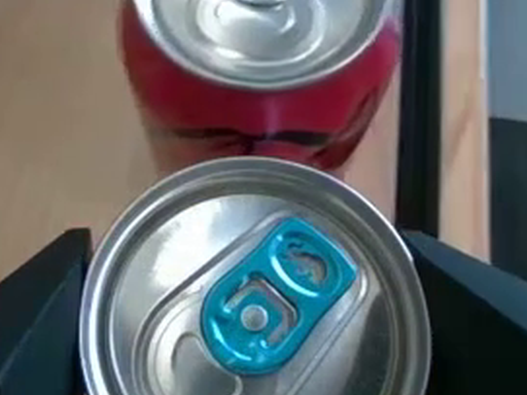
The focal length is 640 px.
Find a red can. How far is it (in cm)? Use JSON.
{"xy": [259, 39], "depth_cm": 13.1}
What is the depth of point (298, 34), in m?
0.132
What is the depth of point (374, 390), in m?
0.092
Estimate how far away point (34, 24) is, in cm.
29.0
